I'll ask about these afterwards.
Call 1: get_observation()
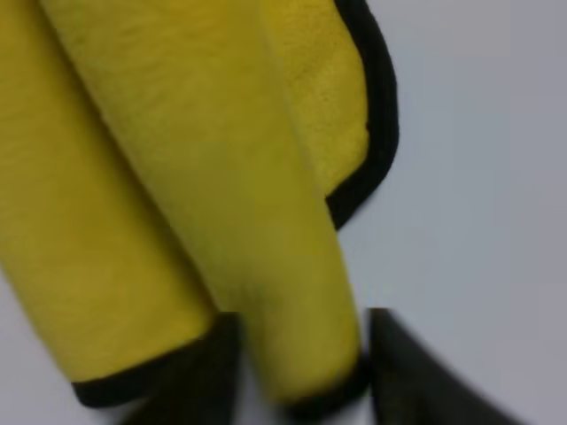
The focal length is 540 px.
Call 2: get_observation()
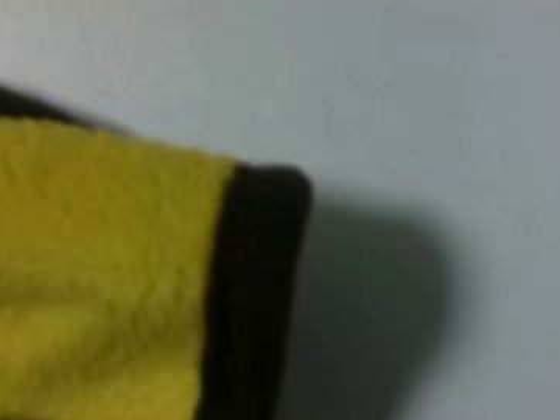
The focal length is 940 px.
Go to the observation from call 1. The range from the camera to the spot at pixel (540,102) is 215 millimetres.
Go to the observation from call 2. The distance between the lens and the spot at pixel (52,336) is 114 millimetres.
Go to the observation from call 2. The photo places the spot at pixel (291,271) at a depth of 109 millimetres.
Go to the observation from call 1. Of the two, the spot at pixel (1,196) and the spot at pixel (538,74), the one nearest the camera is the spot at pixel (1,196).
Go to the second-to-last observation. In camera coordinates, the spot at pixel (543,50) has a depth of 214 millimetres.
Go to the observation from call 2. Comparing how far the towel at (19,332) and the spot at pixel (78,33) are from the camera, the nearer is the towel at (19,332).
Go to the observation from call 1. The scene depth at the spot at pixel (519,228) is 216 millimetres.
